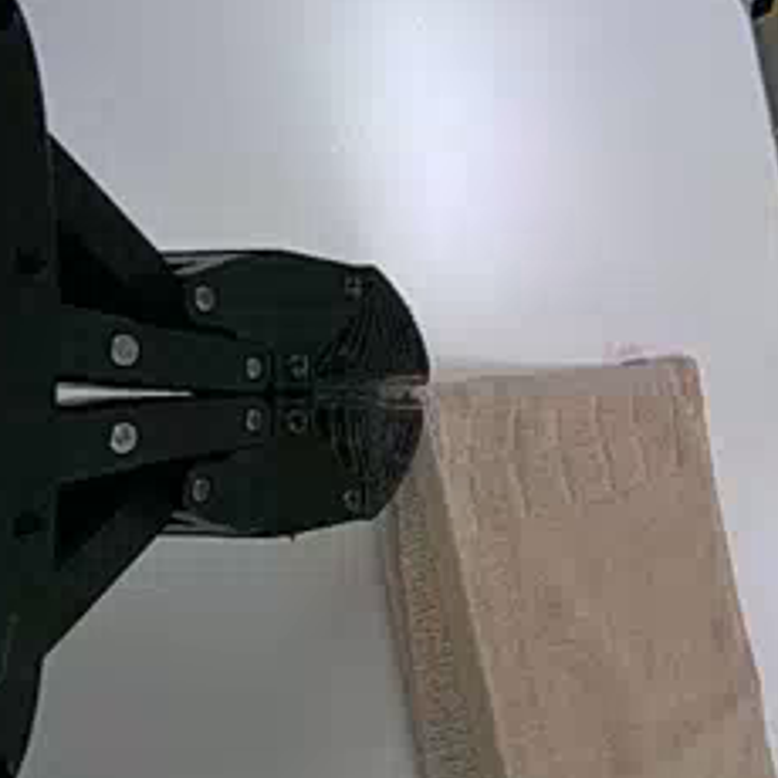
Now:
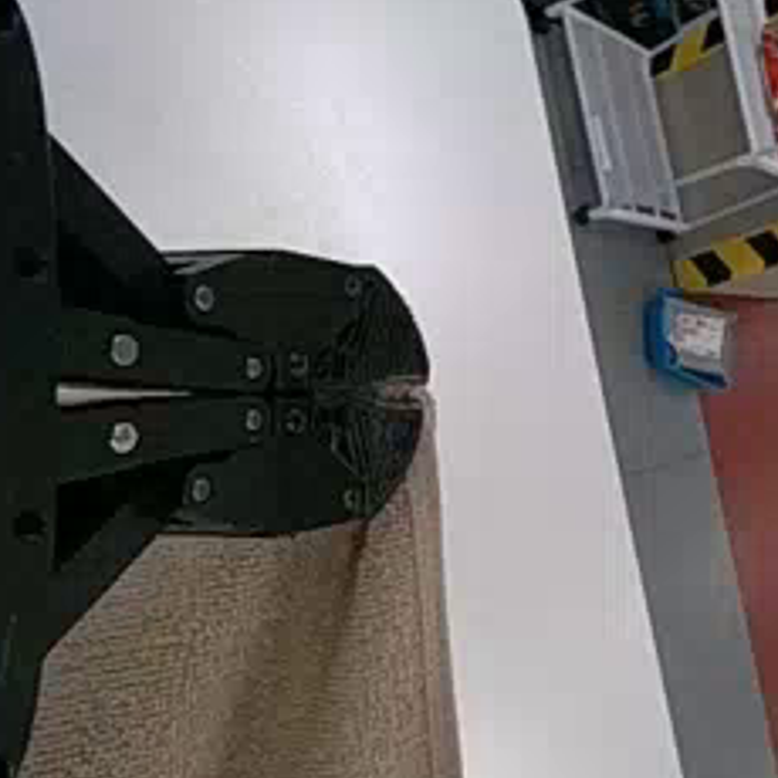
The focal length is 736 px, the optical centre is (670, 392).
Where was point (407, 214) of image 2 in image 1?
[689, 193]
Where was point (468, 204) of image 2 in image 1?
[721, 182]
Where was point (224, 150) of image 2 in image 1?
[597, 156]
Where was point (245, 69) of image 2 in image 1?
[601, 97]
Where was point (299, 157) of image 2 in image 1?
[631, 156]
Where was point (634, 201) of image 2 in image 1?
hidden
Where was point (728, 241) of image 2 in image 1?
out of view
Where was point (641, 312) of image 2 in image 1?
hidden
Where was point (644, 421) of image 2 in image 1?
hidden
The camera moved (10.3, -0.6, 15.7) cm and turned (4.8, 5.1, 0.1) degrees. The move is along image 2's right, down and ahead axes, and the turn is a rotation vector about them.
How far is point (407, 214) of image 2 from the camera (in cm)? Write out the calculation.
Match in image 1: (689, 193)
Lens distortion: small
Corrected for the turn = (689, 193) rotated by (-4.8, -5.1, -0.1) degrees = (623, 258)
Parallax in x = 623 - 407 = 216 px
Pixels from centre = 623 - 670 = -47 px
Depth = (focal length × move right - pixels from centre × move ahead) / parallax = (736 × 10.3 - (-47) × 15.7) / 216 = (7580.8 - (-737.9)) / 216 = 8318.7 / 216 = 38.5 cm
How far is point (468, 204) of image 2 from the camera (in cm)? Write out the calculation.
Match in image 1: (721, 182)
Lens distortion: small
Corrected for the turn = (721, 182) rotated by (-4.8, -5.1, -0.1) degrees = (655, 248)
Parallax in x = 655 - 468 = 187 px
Pixels from centre = 655 - 670 = -15 px
Depth = (focal length × move right - pixels from centre × move ahead) / parallax = (736 × 10.3 - (-15) × 15.7) / 187 = (7580.8 - (-235.5)) / 187 = 7816.3 / 187 = 41.8 cm
